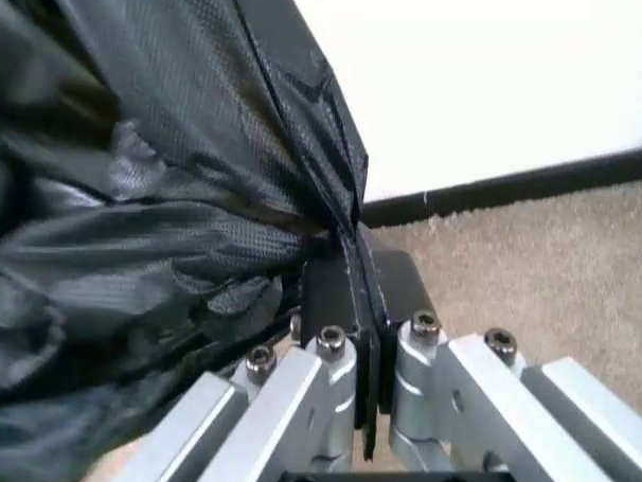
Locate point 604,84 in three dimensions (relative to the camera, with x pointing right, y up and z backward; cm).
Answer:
(40.8, 16.9, -50.4)

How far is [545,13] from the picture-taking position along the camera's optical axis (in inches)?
17.76

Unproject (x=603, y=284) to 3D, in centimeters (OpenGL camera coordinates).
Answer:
(43.4, -5.0, -53.8)

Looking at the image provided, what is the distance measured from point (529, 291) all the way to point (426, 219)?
20.0 centimetres

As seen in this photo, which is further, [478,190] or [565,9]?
[478,190]

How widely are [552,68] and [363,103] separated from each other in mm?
268

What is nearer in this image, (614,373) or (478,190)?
(614,373)

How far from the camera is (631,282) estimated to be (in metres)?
0.53

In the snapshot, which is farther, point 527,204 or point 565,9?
point 527,204

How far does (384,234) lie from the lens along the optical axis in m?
0.69

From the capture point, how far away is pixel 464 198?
652 millimetres

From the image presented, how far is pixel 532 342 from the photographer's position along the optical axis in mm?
525

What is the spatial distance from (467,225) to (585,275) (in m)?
0.19

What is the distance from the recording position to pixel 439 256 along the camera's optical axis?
644mm

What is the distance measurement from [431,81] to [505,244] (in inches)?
10.46

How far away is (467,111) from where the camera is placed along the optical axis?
547mm

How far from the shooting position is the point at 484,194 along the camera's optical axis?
0.64 metres

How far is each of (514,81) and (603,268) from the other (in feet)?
0.87

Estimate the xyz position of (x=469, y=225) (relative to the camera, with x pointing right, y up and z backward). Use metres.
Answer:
(0.279, 0.023, -0.656)

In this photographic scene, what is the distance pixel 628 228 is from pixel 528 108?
22.8cm

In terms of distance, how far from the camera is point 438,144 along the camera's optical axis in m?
0.59
